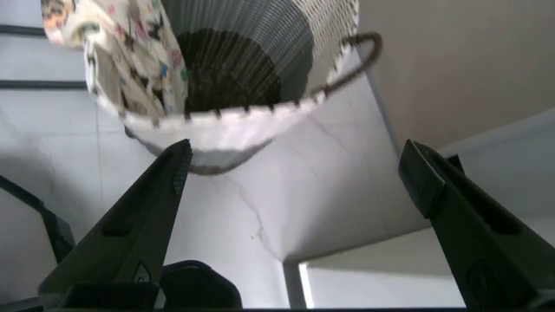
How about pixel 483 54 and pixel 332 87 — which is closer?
pixel 332 87

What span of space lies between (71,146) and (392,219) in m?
0.980

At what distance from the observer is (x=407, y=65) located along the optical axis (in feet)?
3.329

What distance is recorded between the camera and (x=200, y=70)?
0.781 metres

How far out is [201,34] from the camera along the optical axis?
0.681 m

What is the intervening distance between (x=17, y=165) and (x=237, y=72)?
0.562m

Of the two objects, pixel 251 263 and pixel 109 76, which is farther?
pixel 251 263

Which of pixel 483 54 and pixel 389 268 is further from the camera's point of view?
pixel 483 54

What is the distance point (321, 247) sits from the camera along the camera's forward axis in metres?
0.829

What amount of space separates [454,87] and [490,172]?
0.337 metres

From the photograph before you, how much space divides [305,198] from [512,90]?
0.656 m

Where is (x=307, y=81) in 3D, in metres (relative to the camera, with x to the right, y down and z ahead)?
(0.065, -0.151, 0.574)

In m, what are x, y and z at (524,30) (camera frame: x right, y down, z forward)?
(0.670, -0.333, 0.741)

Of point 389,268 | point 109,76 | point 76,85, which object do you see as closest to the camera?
point 109,76

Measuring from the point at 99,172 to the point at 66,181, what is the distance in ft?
0.212

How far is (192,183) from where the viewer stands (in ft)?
2.362

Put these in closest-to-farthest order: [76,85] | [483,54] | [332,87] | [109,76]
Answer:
[109,76], [332,87], [76,85], [483,54]

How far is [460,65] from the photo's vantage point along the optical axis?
2.860 ft

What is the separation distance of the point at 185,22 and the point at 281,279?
26.61 inches

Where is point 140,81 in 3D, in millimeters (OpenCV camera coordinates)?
(-182, -99, 374)

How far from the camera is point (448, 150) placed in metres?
0.924

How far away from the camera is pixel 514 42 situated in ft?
2.492

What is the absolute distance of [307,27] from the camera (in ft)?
2.114
